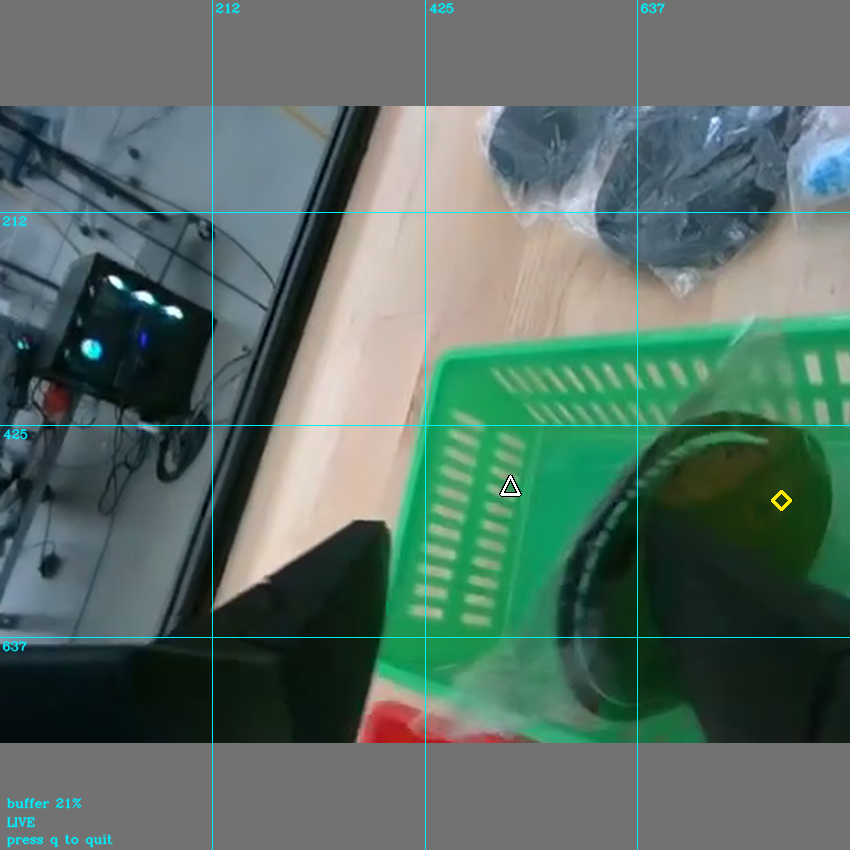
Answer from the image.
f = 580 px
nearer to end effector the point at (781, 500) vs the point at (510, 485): point at (781, 500)
